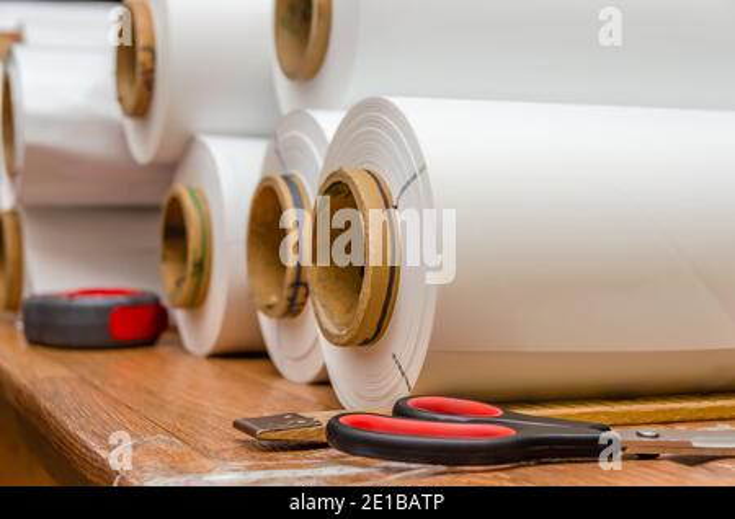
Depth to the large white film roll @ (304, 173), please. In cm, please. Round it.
About 92cm
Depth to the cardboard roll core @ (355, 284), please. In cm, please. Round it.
About 85cm
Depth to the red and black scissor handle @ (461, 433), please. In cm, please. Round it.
About 68cm
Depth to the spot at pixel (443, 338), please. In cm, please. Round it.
About 75cm
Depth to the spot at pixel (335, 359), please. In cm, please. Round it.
About 85cm
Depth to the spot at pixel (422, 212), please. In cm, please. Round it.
About 76cm
